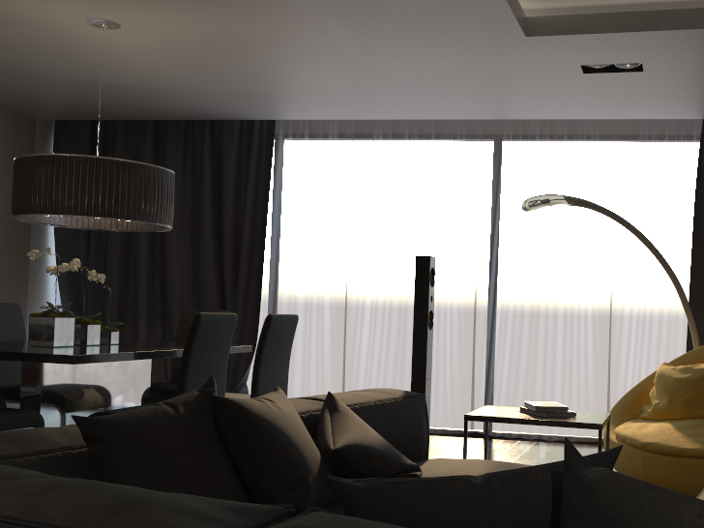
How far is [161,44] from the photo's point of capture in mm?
5158

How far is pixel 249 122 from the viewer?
7374 millimetres

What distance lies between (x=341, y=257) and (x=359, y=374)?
1.00m

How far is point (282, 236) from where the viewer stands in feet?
24.2

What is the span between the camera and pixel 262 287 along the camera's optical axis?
7455mm

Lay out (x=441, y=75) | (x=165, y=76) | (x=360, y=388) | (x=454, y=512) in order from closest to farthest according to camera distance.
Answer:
(x=454, y=512) < (x=441, y=75) < (x=165, y=76) < (x=360, y=388)

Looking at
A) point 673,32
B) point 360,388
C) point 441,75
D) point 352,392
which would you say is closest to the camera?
point 352,392

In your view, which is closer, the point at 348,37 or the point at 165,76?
the point at 348,37

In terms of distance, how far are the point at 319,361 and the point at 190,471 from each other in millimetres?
5142

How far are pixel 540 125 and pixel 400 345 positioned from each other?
84.5 inches

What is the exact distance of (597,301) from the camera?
6.63 metres

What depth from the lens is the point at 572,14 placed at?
4.57 metres

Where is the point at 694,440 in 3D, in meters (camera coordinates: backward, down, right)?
(-4.13, 0.90, 1.74)

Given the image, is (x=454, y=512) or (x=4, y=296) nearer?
(x=454, y=512)

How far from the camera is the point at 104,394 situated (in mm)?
4782

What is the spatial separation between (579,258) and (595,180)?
641 millimetres

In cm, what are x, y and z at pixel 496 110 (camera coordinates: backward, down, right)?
(-620, -112, 106)

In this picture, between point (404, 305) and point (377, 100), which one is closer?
point (377, 100)

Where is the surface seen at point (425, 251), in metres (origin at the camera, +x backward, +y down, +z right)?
(-7.00, -0.10, 0.60)

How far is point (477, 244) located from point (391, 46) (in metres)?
2.44

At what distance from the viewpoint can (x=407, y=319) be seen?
704 centimetres

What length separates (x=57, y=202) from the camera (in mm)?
4423

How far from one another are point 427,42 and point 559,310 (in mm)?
2808
